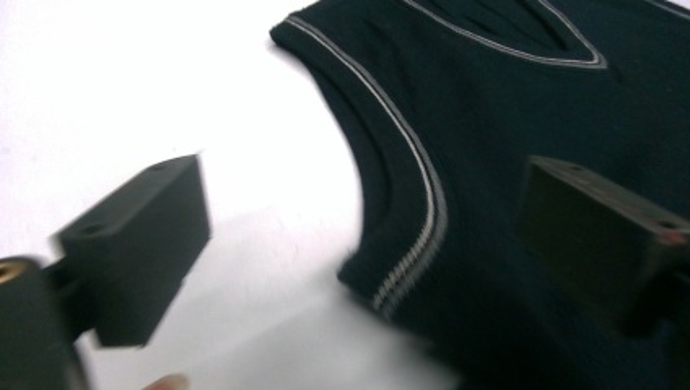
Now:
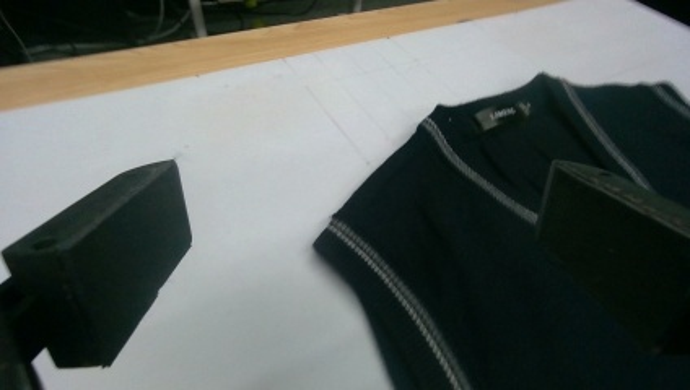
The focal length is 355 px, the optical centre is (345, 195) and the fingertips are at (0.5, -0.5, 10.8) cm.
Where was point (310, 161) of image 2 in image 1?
out of view
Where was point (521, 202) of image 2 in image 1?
[468, 29]
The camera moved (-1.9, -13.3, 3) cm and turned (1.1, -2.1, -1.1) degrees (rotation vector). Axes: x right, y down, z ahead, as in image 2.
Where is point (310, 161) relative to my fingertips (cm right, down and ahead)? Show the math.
Match in image 1: out of view, so can't triangulate
Estimated depth ≈ 25.0 cm
Right of the camera = (x − centre x) × depth ÷ focal length = (310 − 345) × 25.0 ÷ 355 = -2.5 cm
Down from the camera = (y − centre y) × depth ÷ focal length = (161 − 195) × 25.0 ÷ 355 = -2.4 cm
Offset = (right, down, depth) − fingertips = (-2.5, -2.4, 25.0) − (0.5, -0.5, 10.8) = (-3.0, -1.9, 14.2) cm
Between the fingers? no
